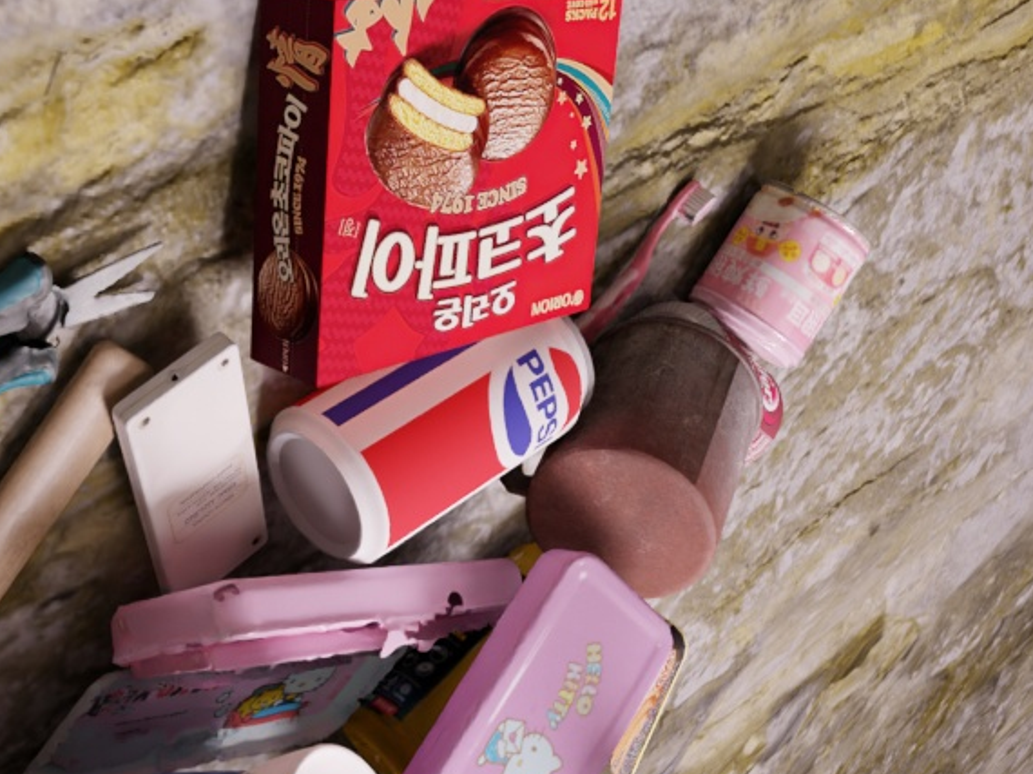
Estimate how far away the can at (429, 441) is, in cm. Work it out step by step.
Edge pixels: (282, 509), (590, 354)
Physical span ≈ 14.3 cm
Span in pixels = √((590 - 282)² + (509 - 354)²) = 345 px
Focal length ≈ 1660 px
Depth = focal length × physical span / span in pixels = 1660 × 14.3 / 345 = 68.8 cm
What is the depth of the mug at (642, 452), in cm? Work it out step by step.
Edge pixels: (697, 306), (578, 551)
Physical span ≈ 12.6 cm
Span in pixels = √((697 - 578)² + (551 - 306)²) = 272 px
Depth = focal length × physical span / span in pixels = 1660 × 12.6 / 272 = 76.9 cm
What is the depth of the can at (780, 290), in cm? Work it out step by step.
Edge pixels: (825, 206), (738, 339)
Physical span ≈ 8.2 cm
Span in pixels = √((825 - 738)² + (339 - 206)²) = 159 px
Depth = focal length × physical span / span in pixels = 1660 × 8.2 / 159 = 85.6 cm
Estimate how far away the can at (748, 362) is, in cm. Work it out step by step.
Edge pixels: (663, 301), (773, 446)
Physical span ≈ 9.4 cm
Span in pixels = √((773 - 663)² + (446 - 301)²) = 182 px
Depth = focal length × physical span / span in pixels = 1660 × 9.4 / 182 = 85.7 cm
